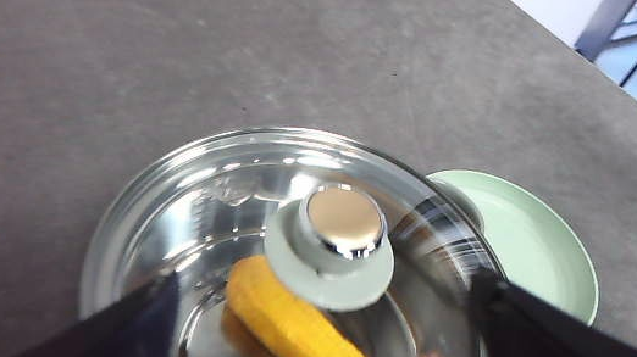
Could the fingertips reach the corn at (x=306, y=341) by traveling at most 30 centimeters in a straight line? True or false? True.
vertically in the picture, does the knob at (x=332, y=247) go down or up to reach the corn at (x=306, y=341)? down
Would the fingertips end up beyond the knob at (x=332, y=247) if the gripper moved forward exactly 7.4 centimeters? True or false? False.
